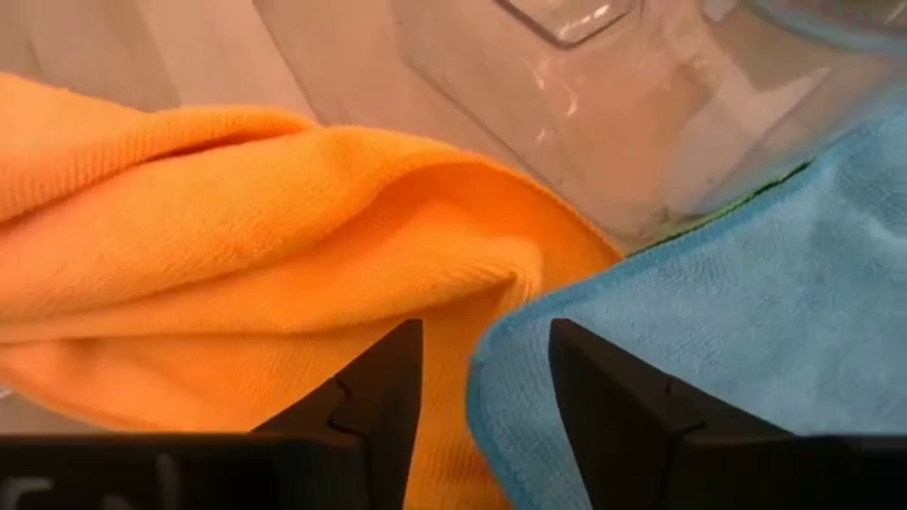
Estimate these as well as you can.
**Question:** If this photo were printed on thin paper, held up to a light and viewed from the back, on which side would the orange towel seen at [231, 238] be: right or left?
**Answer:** right

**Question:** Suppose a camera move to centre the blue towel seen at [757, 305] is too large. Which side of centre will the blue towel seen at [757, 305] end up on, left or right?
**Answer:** left

